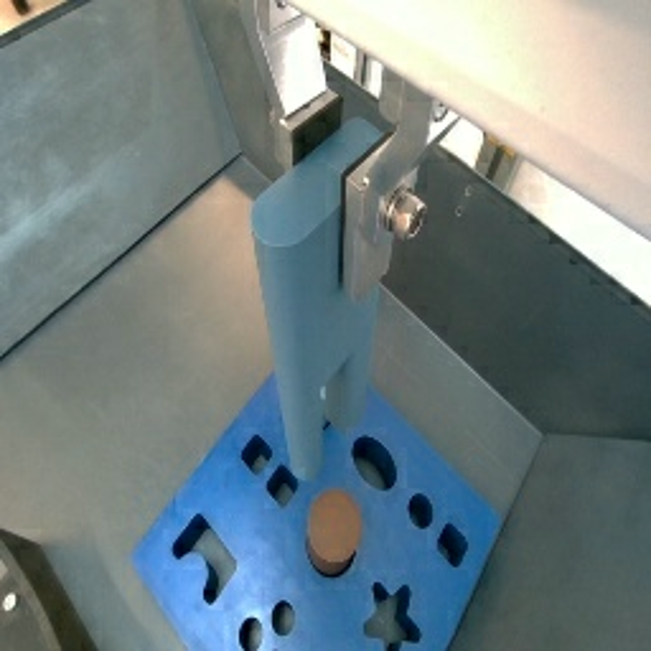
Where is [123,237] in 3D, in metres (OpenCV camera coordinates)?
(-0.250, -0.084, 0.506)

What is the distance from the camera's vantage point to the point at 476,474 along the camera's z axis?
41.9 cm

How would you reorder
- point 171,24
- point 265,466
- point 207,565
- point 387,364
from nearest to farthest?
1. point 207,565
2. point 265,466
3. point 387,364
4. point 171,24

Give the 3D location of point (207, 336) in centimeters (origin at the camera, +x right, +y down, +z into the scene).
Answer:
(-13.1, 1.0, 47.0)

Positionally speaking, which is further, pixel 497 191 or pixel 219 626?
pixel 497 191

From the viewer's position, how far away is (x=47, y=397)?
430 millimetres

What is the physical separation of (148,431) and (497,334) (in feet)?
1.263

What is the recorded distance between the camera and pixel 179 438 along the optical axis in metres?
0.420

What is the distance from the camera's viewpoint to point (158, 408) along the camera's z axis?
43.2cm

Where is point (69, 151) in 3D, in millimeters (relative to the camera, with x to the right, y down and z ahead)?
(-297, -156, 471)

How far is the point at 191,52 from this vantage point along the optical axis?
0.546 meters

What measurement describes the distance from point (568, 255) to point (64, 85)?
1.847 feet

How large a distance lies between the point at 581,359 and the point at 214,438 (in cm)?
37.4

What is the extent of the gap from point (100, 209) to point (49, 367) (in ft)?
0.506

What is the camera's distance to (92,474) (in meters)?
0.401

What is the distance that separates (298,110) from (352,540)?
0.240m

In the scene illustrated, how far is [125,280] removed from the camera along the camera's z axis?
1.624 ft

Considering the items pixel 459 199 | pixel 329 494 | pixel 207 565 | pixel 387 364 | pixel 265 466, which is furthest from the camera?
pixel 387 364

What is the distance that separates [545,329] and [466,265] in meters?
0.091

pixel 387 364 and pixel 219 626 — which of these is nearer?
pixel 219 626

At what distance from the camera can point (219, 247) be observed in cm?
52.3

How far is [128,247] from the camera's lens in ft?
1.674

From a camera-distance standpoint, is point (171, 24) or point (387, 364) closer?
point (387, 364)
